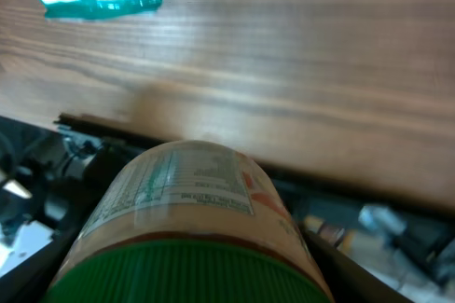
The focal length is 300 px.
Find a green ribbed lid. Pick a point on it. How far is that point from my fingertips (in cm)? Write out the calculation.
Where the fingertips would meet: pixel (190, 245), depth ≈ 9.5 cm
Green ribbed lid: pixel (172, 270), depth ≈ 5.3 cm
Ahead = object depth − fingertip depth = 5.3 − 9.5 = -4.2 cm
Right of the fingertips ≈ -0.3 cm
Down from the fingertips ≈ -1.1 cm
Total distance = √(ahead² + right² + down²) = √((-4.2)² + (-0.3)² + (-1.1)²) = 4.4 cm
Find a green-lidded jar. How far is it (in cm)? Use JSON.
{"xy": [188, 239], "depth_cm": 5.9}
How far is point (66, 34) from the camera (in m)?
0.349
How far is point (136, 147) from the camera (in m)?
0.427
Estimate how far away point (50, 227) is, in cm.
36.0
